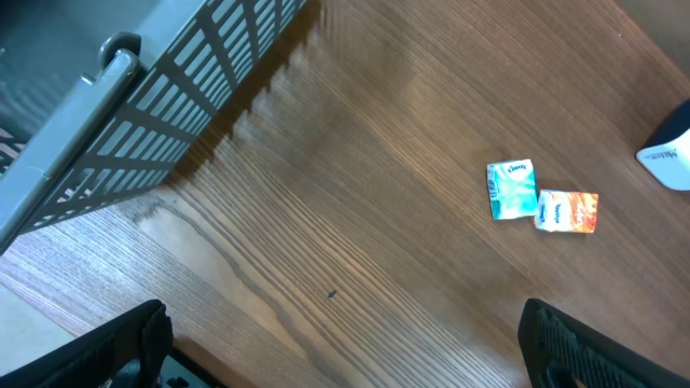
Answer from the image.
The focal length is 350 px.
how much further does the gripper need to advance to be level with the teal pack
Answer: 33.1 cm
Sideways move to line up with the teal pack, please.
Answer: Right 20.8 cm
